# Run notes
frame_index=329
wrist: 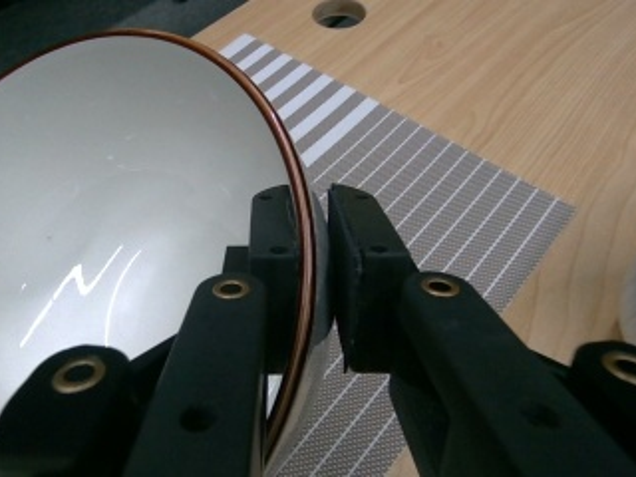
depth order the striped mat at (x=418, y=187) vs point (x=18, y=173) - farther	the striped mat at (x=418, y=187)
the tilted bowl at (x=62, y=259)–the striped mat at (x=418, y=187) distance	21.3 centimetres
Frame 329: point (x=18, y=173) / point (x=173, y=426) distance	16.2 centimetres
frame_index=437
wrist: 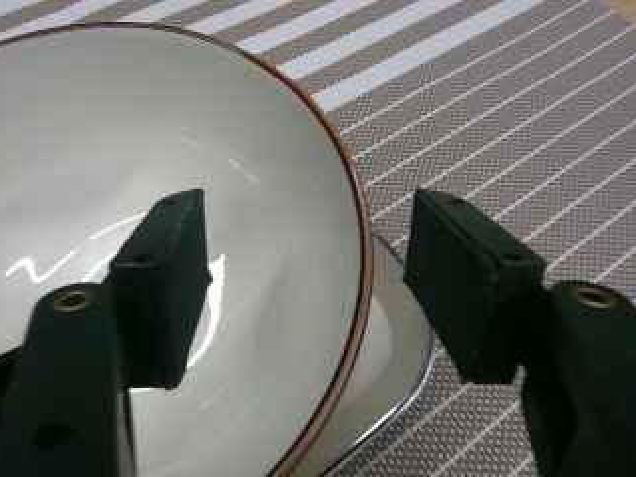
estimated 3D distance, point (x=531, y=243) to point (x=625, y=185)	5.0 centimetres
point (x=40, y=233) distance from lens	12.5 centimetres
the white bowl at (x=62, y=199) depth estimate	12.5 centimetres
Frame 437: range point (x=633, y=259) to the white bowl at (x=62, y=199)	19.6 centimetres
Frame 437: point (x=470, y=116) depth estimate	18.8 centimetres
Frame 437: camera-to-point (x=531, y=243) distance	16.4 centimetres
